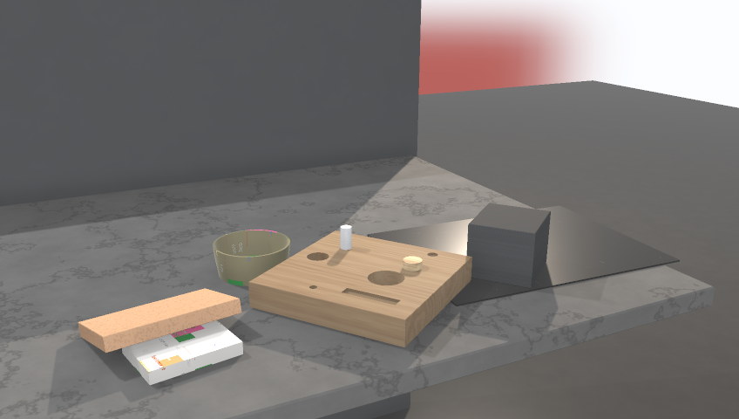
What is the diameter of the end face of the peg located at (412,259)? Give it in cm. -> 2.4
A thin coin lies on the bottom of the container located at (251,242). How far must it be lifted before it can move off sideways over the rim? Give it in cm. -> 3.9
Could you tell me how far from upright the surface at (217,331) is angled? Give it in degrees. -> 90
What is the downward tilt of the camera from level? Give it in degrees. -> 18
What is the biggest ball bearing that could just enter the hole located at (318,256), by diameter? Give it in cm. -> 2.8
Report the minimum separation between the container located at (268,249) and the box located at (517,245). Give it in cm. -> 22.9
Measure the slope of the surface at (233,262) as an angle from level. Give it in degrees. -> 84
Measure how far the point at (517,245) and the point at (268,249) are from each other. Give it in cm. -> 33.4
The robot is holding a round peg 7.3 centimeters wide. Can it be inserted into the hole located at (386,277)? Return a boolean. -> False
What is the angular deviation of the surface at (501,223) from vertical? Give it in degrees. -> 89
